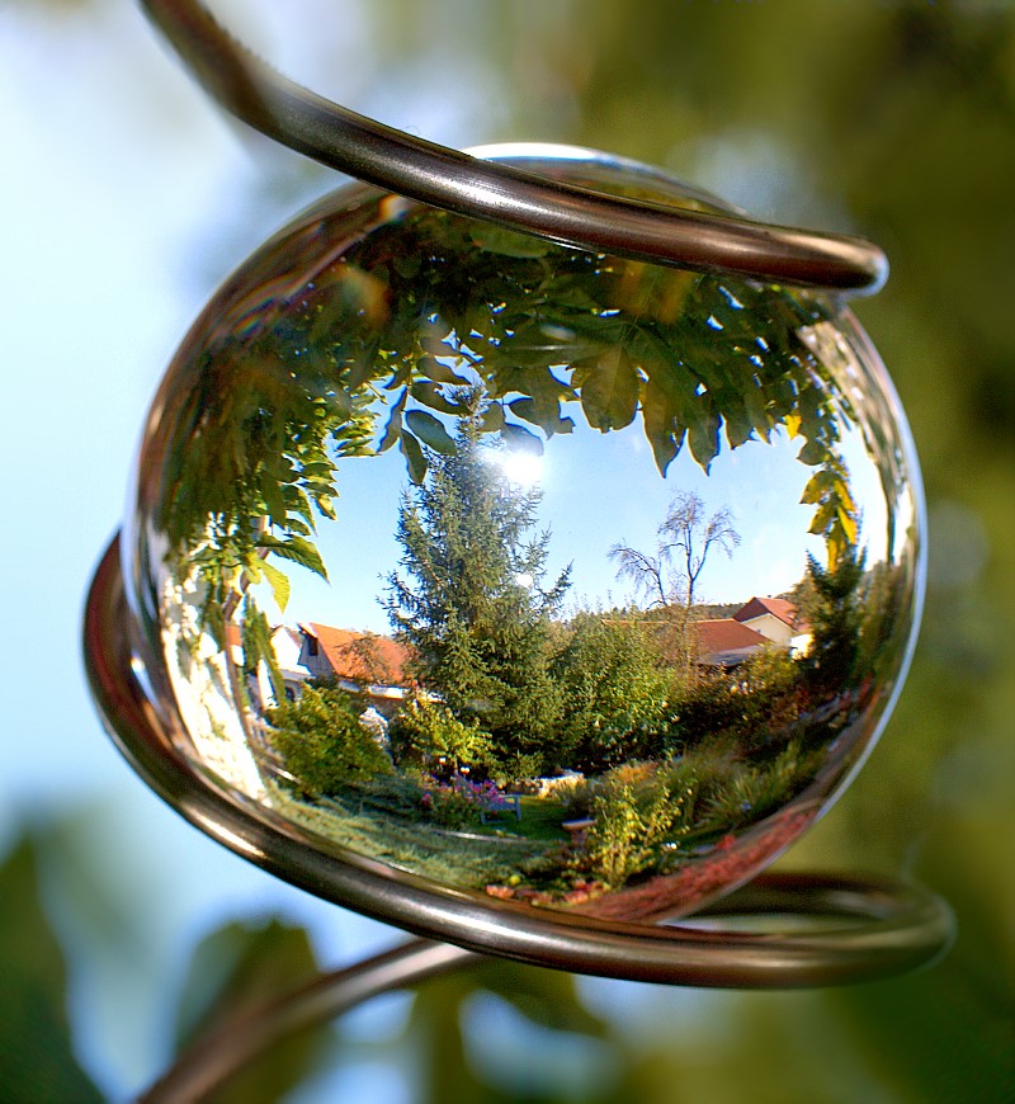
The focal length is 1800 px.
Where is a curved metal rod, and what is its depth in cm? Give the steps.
Pixel: (477, 915)
Opposite edges: (116, 737), (928, 959)
Size in pixels = √((928 − 116)² + (959 − 737)²) = 842 px
Real size ≈ 6.7 cm
Depth = focal length × real size ÷ size in pixels = 1800 × 6.7 ÷ 842 = 14.3 cm
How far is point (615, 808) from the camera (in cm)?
13.0
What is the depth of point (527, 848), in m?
0.132
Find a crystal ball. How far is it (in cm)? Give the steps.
Pixel: (527, 551)
Opposite edges: (146, 449), (907, 659)
Size in pixels = √((907 − 146)² + (659 − 449)²) = 789 px
Real size ≈ 5.6 cm
Depth = focal length × real size ÷ size in pixels = 1800 × 5.6 ÷ 789 = 12.8 cm
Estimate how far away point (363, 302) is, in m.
0.128
